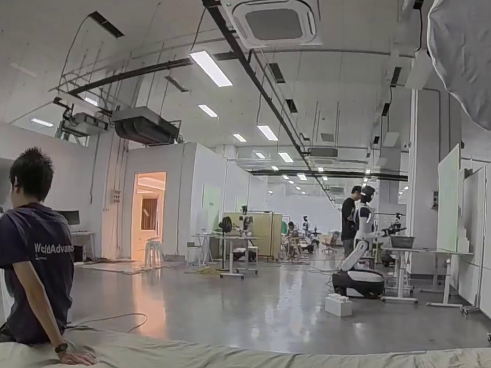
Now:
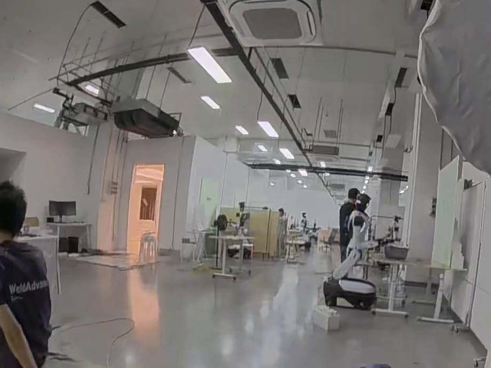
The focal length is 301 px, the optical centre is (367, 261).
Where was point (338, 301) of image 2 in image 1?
[348, 291]
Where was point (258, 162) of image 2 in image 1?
[258, 168]
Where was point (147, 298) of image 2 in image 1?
[155, 299]
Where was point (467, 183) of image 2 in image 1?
[468, 172]
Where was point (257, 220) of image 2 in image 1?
[260, 223]
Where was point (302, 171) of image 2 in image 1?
[301, 175]
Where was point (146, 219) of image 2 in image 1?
[148, 229]
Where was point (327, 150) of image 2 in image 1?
[325, 152]
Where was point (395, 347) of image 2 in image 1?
[408, 329]
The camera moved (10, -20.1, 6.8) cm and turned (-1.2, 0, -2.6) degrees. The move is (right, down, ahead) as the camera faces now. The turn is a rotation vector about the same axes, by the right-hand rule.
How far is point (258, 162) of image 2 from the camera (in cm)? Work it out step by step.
Same point in image 1: (258, 168)
Lens distortion: too large to triangulate
Depth ~ 705.2 cm
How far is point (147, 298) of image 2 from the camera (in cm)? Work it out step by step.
Same point in image 1: (155, 299)
Lens distortion: too large to triangulate
Depth ~ 327.1 cm
